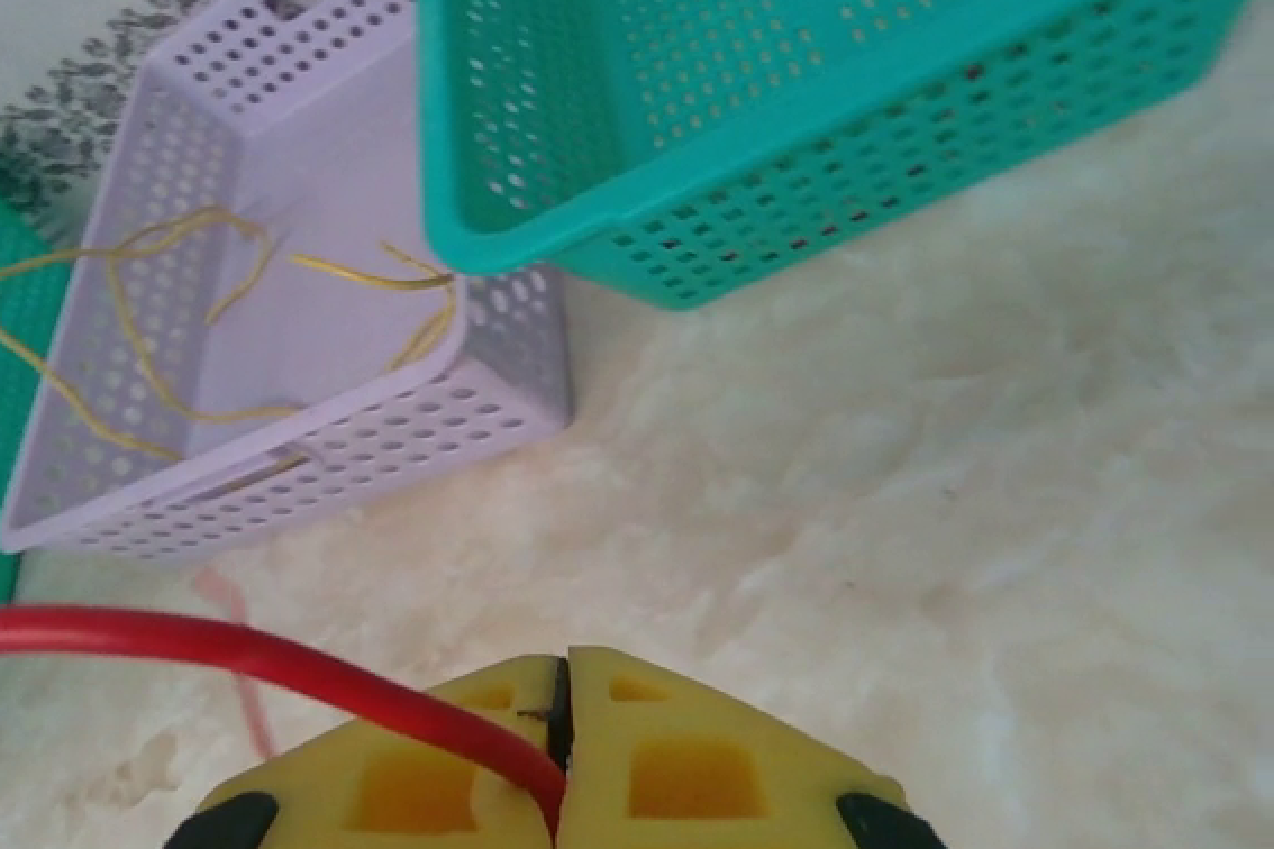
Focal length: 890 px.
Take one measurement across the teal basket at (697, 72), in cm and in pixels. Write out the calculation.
True span ≈ 24.5 cm
Edges: (423, 60), (1209, 60)
Span in pixels = 1209 − 423 = 786 px
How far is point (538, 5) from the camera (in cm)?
39.9
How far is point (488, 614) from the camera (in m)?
0.325
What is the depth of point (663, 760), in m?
0.071
